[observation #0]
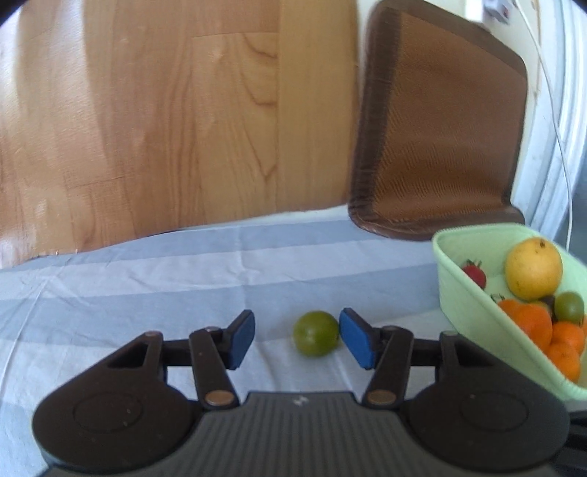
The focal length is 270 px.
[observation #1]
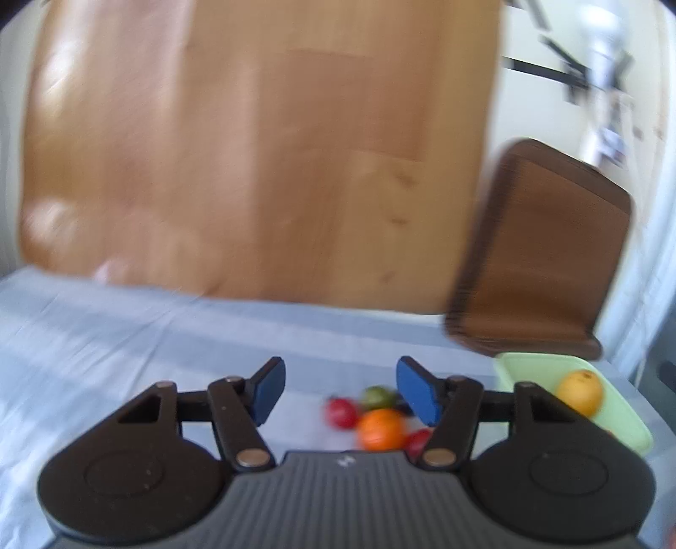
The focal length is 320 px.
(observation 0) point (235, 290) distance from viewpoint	8.4 inches
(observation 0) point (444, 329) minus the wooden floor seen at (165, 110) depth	-2.1 inches
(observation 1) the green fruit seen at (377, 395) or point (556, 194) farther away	point (556, 194)
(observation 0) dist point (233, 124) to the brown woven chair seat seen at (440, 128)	10.5 inches
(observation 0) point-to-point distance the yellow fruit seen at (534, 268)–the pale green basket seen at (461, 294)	3.8 inches
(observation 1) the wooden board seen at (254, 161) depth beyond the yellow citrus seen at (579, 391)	3.7 inches
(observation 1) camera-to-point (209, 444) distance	7.5 inches
